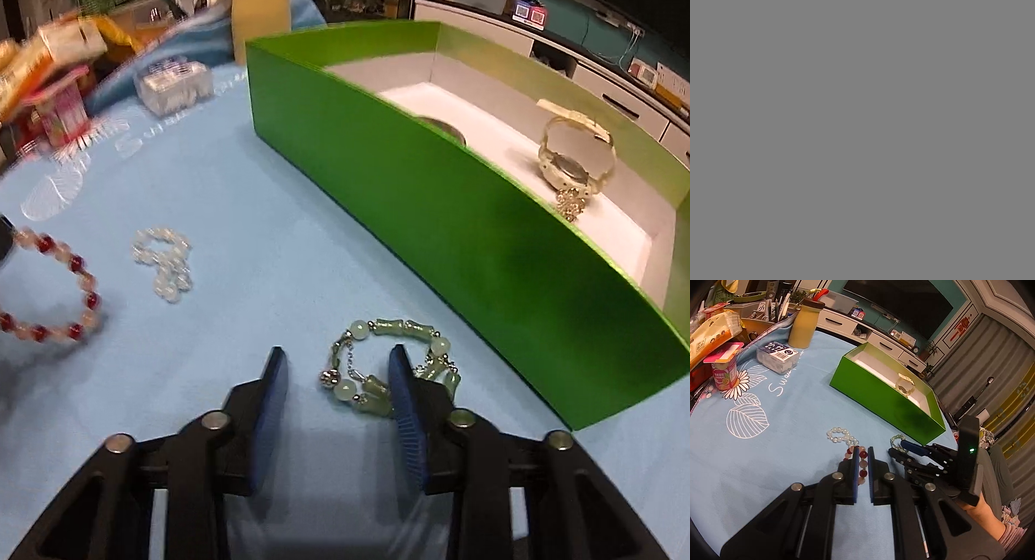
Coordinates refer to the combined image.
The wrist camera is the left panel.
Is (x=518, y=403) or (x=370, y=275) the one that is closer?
(x=518, y=403)

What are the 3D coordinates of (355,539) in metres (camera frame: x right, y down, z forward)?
(0.004, 0.092, 0.094)

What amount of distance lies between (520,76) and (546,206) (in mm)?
221

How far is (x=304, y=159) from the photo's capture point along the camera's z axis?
0.190 m

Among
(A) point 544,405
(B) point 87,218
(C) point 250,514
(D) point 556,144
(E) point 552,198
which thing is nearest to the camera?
(C) point 250,514

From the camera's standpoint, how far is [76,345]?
12.5 centimetres

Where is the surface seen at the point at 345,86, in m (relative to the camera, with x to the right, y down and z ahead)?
(0.000, -0.081, 0.126)

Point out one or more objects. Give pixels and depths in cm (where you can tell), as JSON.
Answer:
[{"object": "red-and-pink bead bracelet", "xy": [42, 290]}, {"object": "clear bead bracelet", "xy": [163, 264]}, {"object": "open green box", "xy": [456, 253], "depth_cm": 12.9}]

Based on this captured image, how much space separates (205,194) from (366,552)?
197mm

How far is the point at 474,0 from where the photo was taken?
1.093m

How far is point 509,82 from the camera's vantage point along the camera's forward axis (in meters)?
0.233

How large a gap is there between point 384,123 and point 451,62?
8.83 inches

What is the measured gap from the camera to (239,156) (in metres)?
0.210

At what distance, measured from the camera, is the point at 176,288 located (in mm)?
148

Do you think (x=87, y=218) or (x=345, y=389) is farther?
(x=87, y=218)

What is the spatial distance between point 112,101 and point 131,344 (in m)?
0.298

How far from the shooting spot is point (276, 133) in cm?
19.9

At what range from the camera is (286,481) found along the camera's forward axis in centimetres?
10.5
